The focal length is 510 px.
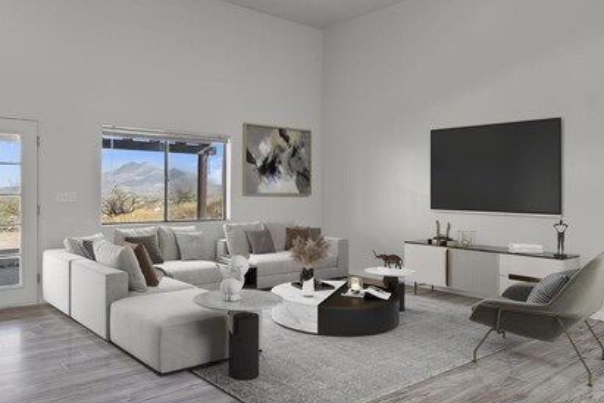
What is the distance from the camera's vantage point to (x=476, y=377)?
12.4 feet

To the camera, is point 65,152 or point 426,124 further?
point 426,124

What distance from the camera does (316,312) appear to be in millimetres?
4608

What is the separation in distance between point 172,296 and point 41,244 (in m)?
2.34

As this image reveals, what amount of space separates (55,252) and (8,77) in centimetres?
200

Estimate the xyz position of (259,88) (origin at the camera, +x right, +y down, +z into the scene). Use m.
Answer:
(-0.67, -1.74, 7.75)

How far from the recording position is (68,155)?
227 inches

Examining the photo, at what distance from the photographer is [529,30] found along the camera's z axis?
6.13 metres

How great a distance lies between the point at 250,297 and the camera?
3.67m

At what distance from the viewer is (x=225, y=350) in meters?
3.85

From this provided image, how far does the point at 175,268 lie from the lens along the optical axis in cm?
563

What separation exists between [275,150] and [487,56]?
128 inches

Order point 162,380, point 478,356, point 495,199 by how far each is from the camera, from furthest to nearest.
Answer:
point 495,199, point 478,356, point 162,380

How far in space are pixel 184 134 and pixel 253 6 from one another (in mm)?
2257

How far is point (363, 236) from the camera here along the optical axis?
315 inches

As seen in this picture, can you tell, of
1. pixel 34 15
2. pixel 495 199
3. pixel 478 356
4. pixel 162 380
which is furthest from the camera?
pixel 495 199

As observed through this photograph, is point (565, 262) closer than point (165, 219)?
Yes

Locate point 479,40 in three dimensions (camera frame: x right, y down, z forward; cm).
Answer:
(223, -204, 658)

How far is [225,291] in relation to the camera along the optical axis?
358 cm

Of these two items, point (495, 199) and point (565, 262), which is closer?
point (565, 262)

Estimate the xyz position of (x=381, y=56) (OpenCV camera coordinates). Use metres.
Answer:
(1.17, -2.18, 7.71)

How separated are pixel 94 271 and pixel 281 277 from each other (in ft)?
9.18

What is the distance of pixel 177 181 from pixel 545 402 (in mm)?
5134
